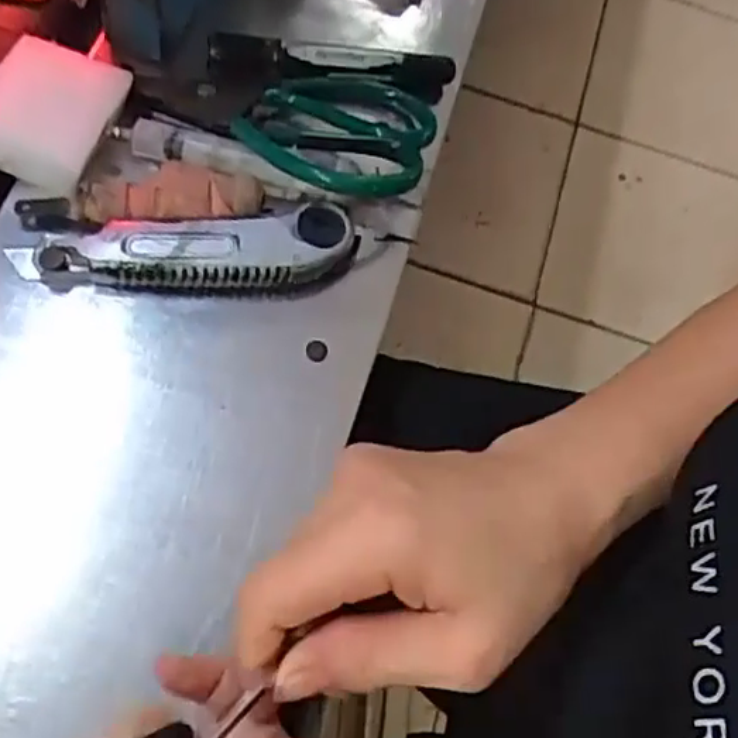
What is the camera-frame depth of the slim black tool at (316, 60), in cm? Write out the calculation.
Edge pixels: (208, 54), (452, 81)
Actual span parallel to the image plane ≈ 14.2 cm
Span in the image = √((452 - 208)² + (81 - 54)²) = 245 px
Focal length ≈ 850 px
Depth = focal length · actual span / span in the image = 850 · 14.2 / 245 = 49.3 cm
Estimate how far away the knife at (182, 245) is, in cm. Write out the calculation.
Edge pixels: (15, 272), (360, 239)
Actual span parallel to the image plane ≈ 17.4 cm
Span in the image = √((360 - 15)² + (272 - 239)²) = 347 px
Depth = focal length · actual span / span in the image = 850 · 17.4 / 347 = 42.6 cm
